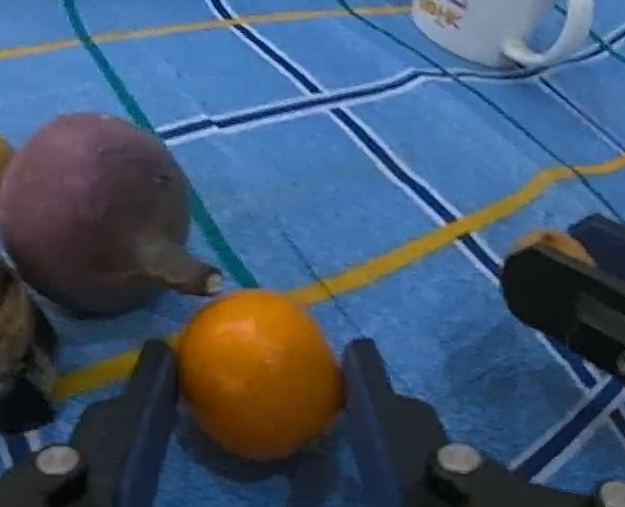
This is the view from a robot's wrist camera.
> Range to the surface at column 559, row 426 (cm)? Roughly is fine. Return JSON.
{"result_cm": 15}
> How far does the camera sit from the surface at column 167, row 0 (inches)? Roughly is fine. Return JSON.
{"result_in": 10}
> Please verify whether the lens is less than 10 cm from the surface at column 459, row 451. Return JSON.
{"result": true}
